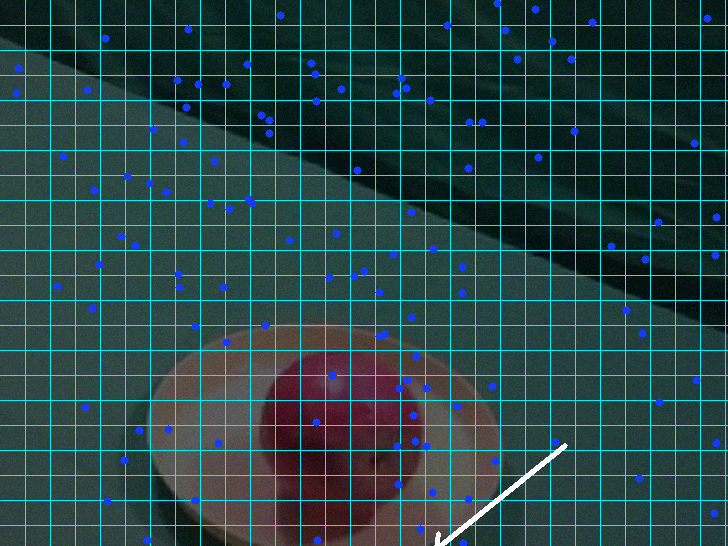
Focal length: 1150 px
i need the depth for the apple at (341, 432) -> approximately 0.525 m
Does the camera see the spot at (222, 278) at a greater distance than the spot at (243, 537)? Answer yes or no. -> yes
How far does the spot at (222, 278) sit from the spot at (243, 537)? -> approximately 0.251 m
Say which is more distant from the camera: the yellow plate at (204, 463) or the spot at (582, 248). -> the spot at (582, 248)
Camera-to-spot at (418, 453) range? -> approximately 0.565 m
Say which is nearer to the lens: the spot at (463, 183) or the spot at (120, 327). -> the spot at (120, 327)
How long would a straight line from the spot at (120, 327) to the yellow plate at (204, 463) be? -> approximately 0.134 m
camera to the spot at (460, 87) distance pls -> approximately 0.831 m
